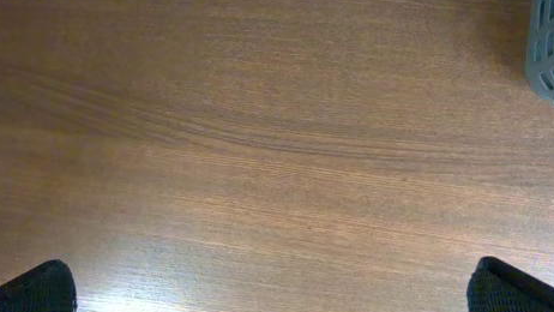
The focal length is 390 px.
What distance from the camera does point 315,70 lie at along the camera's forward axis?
1.344 ft

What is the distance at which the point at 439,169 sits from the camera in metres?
0.391

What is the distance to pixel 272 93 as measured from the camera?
416 mm

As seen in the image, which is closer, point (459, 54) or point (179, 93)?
point (459, 54)

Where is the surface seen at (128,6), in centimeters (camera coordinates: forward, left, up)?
(44.1, 16.9, 17.1)

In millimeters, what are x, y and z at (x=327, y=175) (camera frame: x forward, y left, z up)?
(407, -53, -20)

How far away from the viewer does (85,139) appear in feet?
1.465

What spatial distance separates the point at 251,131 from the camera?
419 mm

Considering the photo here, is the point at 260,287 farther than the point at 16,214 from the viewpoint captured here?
No

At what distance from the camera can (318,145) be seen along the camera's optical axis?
409mm

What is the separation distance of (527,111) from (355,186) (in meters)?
0.185

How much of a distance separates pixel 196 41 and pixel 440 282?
1.185ft

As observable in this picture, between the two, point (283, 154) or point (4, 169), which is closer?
point (283, 154)

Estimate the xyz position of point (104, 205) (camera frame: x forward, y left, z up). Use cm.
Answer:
(44.3, 19.4, -5.6)

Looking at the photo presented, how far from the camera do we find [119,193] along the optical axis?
1.444ft

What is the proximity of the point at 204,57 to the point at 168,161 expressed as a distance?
0.399 feet

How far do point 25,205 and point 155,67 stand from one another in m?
0.223

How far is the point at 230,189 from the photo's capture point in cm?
42.2

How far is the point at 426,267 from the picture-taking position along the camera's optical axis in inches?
15.47

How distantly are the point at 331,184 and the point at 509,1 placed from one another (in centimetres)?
25.8

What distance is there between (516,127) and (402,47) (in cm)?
13.8
